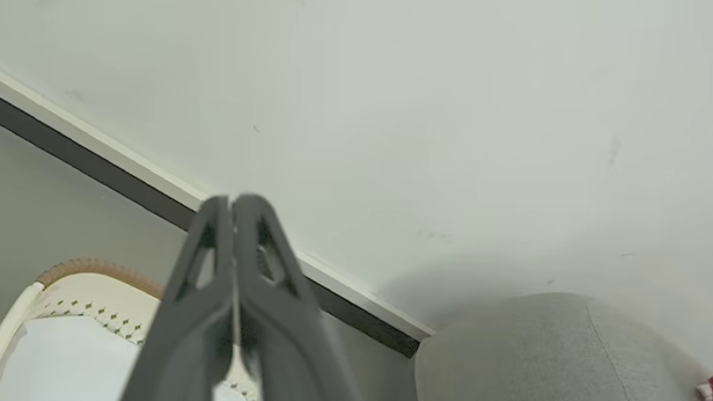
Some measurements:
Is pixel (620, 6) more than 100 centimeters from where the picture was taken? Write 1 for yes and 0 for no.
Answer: 0
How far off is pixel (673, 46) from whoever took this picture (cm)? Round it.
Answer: 67 centimeters
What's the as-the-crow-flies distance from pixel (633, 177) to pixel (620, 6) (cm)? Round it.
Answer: 24 centimeters
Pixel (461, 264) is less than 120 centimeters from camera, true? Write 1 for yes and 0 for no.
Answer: 1
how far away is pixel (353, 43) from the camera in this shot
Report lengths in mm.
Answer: 628 millimeters
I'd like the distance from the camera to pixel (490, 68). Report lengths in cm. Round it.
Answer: 67 centimeters
